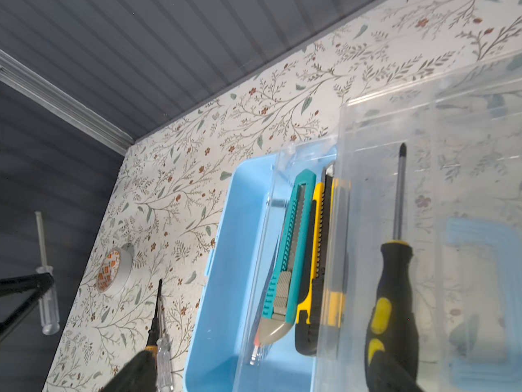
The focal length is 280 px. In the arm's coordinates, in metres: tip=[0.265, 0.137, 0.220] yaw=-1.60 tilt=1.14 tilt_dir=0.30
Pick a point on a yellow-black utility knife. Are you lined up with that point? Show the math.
Yellow-black utility knife: at (319, 225)
Going straight down, the gripper lands at: (399, 382)
Error right in the picture: about -0.019 m
Error up in the picture: about 0.113 m
Picture right, in the arm's axes = (cos(yaw), sin(yaw)) = (cos(-1.60), sin(-1.60)) = (-0.029, -1.000)
Picture up, in the arm's axes = (-sin(yaw), cos(yaw)) = (1.000, -0.029)
Move = error right * picture right + error up * picture up = -0.019 * (-0.029, -1.000) + 0.113 * (1.000, -0.029) = (0.114, 0.016) m
Goal = tip + move = (0.265, 0.137) + (0.114, 0.016) = (0.379, 0.153) m
Distance to move = sqrt(0.114^2 + 0.016^2) = 0.115 m
Lined up (within 0.02 m)? 0.115 >= 0.02, so no
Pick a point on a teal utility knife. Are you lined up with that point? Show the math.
Teal utility knife: at (293, 242)
Going straight down, the gripper lands at: (399, 382)
Error right in the picture: about -0.050 m
Error up in the picture: about 0.108 m
Picture right, in the arm's axes = (cos(yaw), sin(yaw)) = (cos(-1.60), sin(-1.60)) = (-0.029, -1.000)
Picture up, in the arm's axes = (-sin(yaw), cos(yaw)) = (1.000, -0.029)
Move = error right * picture right + error up * picture up = -0.050 * (-0.029, -1.000) + 0.108 * (1.000, -0.029) = (0.109, 0.047) m
Goal = tip + move = (0.265, 0.137) + (0.109, 0.047) = (0.374, 0.184) m
Distance to move = sqrt(0.109^2 + 0.047^2) = 0.119 m
Lined up (within 0.02 m)? 0.119 >= 0.02, so no
